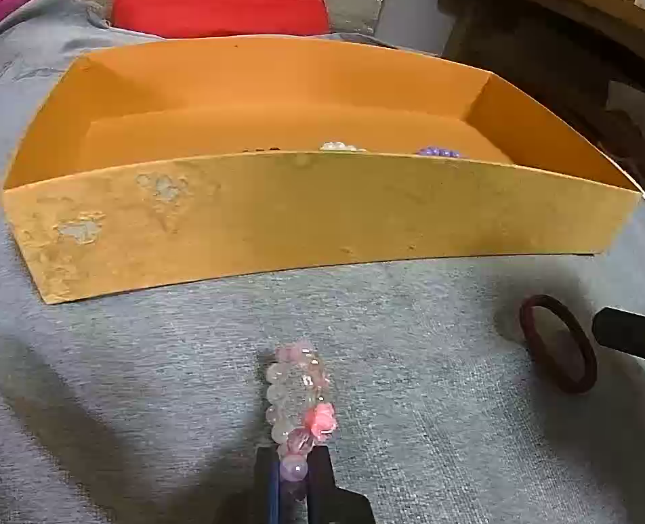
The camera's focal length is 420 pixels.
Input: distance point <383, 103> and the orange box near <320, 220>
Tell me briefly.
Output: About 0.231 m apart.
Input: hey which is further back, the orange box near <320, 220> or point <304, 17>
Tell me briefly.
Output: Point <304, 17>, by depth.
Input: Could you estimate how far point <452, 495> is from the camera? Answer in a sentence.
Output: I'd say 0.123 m.
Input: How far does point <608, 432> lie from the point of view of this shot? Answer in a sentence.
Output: It's about 0.153 m away.
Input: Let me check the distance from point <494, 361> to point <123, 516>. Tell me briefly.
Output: Around 0.159 m.
